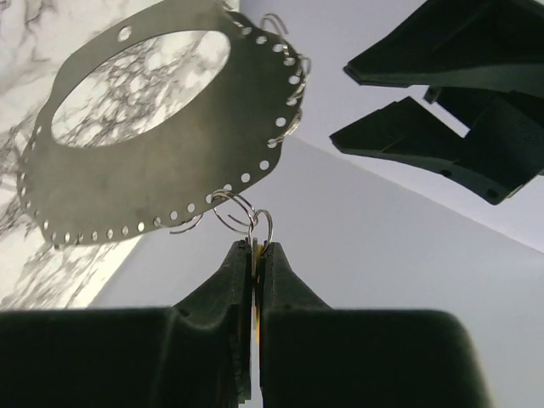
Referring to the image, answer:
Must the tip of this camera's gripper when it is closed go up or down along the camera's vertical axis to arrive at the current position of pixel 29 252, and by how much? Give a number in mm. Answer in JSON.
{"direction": "down", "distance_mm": 34}

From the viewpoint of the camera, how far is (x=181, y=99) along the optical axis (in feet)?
1.87

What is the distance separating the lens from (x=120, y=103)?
42.3 cm

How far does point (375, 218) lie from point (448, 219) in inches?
7.32

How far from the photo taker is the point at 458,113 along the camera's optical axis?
233mm

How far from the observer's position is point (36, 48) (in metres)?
0.28

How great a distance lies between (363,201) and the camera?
2.705ft

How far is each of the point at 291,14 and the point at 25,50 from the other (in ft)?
1.64

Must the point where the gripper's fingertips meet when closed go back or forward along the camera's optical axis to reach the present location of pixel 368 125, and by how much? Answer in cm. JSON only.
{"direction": "forward", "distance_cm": 8.0}

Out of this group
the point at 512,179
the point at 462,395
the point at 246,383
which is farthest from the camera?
the point at 512,179

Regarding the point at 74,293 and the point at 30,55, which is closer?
the point at 30,55

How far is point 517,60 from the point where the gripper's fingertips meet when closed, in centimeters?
15.1

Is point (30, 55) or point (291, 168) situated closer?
point (30, 55)

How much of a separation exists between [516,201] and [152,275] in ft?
2.57

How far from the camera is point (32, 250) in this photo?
394 millimetres

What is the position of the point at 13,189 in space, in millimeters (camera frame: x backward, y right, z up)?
(-329, -261, 16)

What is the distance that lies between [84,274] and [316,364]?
59.6cm

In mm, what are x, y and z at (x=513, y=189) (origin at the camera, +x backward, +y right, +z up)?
(-212, 154, 11)

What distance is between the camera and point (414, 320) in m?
0.03

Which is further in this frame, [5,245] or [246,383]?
[5,245]

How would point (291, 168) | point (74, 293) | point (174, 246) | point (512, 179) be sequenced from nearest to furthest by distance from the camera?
point (512, 179)
point (74, 293)
point (174, 246)
point (291, 168)

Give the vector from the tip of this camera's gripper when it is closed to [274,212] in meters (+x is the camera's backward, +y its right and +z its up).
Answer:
(-0.633, 0.005, 0.006)

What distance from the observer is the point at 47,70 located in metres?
0.30

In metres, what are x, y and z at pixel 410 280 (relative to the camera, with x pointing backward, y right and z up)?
(-0.726, 0.297, -0.161)

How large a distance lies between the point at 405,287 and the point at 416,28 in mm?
638

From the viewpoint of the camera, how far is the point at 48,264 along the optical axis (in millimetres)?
434

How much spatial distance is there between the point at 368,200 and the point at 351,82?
0.936 ft
